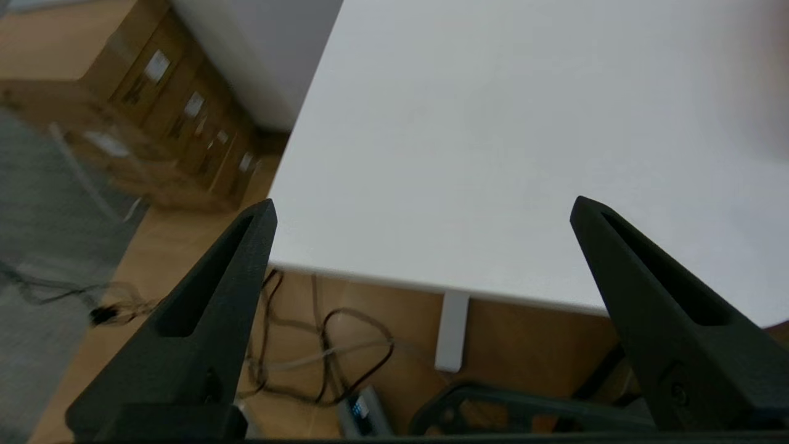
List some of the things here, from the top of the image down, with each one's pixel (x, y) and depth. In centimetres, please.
cardboard box: [135, 96]; 94.3 cm
black cable: [118, 314]; 125.1 cm

